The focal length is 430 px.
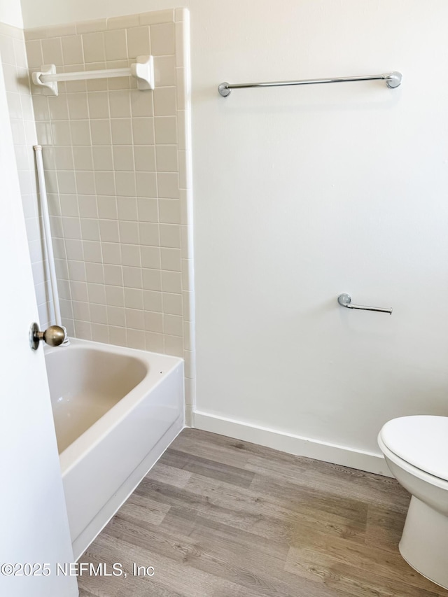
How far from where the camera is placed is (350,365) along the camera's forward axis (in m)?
1.87

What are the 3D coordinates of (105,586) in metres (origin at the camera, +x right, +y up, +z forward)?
(-0.39, -0.95, 1.43)

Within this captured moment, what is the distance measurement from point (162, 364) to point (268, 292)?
64 cm

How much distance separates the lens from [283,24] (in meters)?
1.59

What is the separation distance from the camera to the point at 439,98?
148 centimetres

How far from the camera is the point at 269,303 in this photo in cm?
193

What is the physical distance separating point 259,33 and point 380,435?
153 centimetres

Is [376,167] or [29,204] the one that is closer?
[376,167]

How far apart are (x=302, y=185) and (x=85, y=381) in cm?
148

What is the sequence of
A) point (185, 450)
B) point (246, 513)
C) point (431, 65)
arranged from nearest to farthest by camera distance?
point (431, 65) < point (246, 513) < point (185, 450)

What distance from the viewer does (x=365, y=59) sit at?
1531mm

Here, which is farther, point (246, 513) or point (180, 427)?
point (180, 427)

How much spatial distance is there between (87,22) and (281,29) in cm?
85

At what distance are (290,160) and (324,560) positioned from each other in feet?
4.89

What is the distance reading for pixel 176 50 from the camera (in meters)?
1.75

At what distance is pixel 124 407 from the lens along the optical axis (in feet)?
5.75

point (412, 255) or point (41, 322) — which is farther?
point (41, 322)

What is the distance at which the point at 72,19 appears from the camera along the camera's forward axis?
1877 millimetres

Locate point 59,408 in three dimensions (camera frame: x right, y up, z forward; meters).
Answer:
(-0.83, -0.56, 2.20)

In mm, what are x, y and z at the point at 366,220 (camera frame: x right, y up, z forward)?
(552, 301, 1682)

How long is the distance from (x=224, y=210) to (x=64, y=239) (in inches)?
34.8

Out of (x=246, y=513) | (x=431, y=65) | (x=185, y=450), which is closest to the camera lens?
(x=431, y=65)

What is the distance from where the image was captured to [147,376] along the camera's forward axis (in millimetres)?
2014
